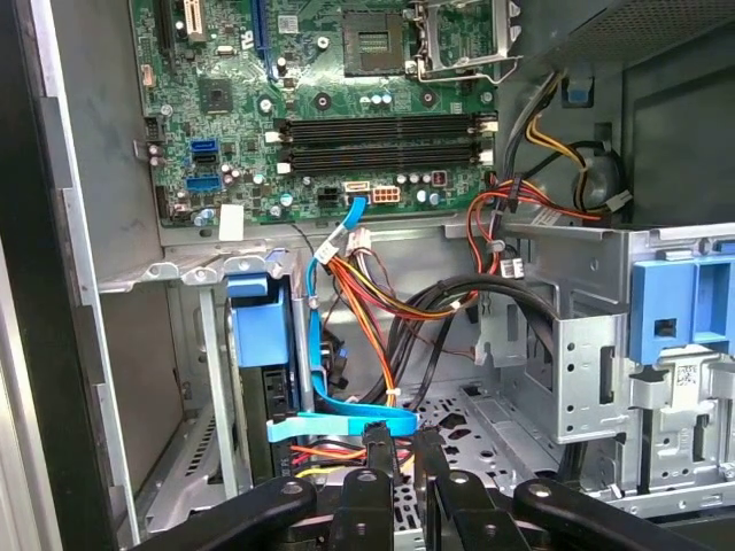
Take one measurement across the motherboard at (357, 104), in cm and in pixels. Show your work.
Physical size: about 24.7 cm
Opposite edges: (143, 114), (494, 98)
Size in the image = sqrt((494 - 143)^2 + (114 - 98)^2) = 351 px
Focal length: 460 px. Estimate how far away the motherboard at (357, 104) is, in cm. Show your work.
Distance = focal length * physical size / size in the image = 460 * 24.7 / 351 = 32.4 cm
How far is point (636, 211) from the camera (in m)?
0.349
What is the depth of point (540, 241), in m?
0.287
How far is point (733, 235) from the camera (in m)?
0.204
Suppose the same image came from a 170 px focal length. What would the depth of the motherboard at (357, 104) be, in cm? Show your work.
Distance = focal length * physical size / size in the image = 170 * 24.7 / 351 = 12.0 cm
